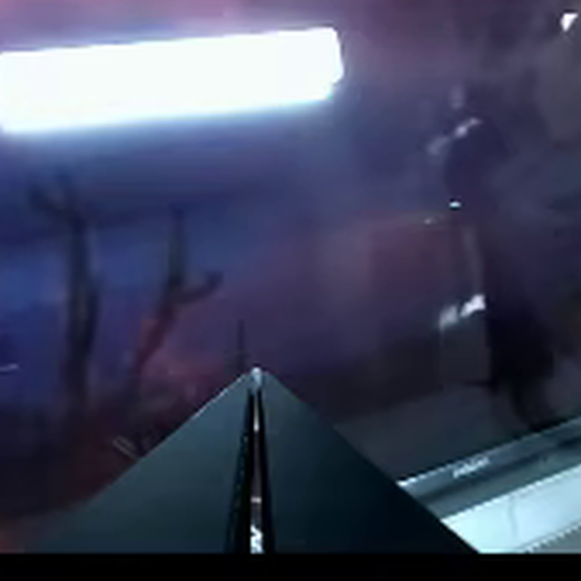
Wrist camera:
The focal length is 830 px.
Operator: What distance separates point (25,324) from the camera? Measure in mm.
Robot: 400 mm.
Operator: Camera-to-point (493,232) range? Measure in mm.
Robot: 526 mm.
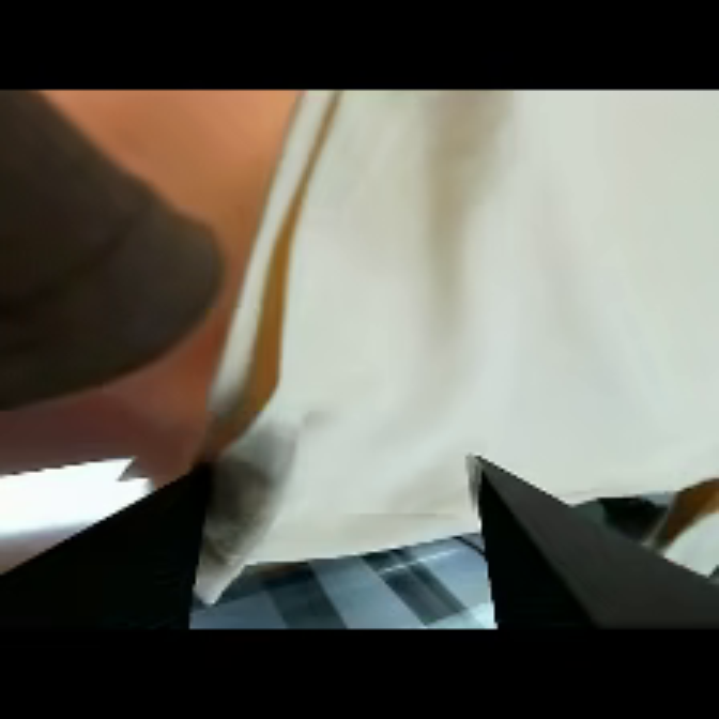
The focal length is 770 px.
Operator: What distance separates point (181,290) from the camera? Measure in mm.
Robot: 144 mm.
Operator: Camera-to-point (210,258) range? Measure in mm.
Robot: 144 mm.
